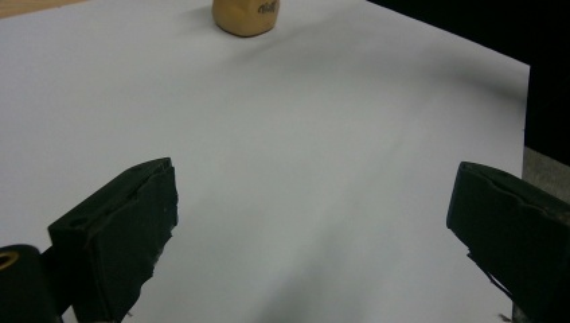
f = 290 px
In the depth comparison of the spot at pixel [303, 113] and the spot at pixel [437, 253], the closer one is the spot at pixel [437, 253].
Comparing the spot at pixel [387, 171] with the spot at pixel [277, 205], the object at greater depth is the spot at pixel [387, 171].
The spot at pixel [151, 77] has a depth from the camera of 272 mm.
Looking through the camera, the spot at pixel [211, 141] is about 229 mm away.
